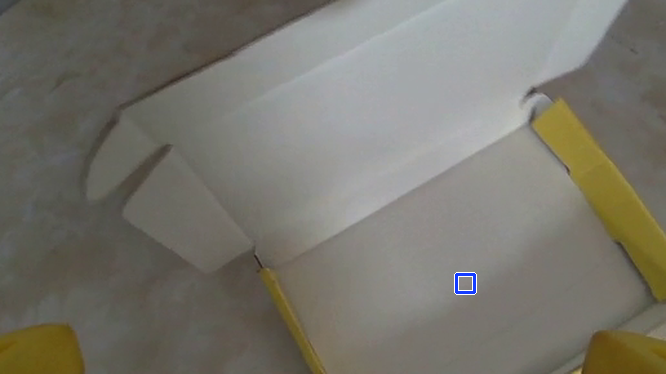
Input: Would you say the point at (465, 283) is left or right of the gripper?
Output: right
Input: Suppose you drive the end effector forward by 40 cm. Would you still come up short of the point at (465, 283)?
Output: no
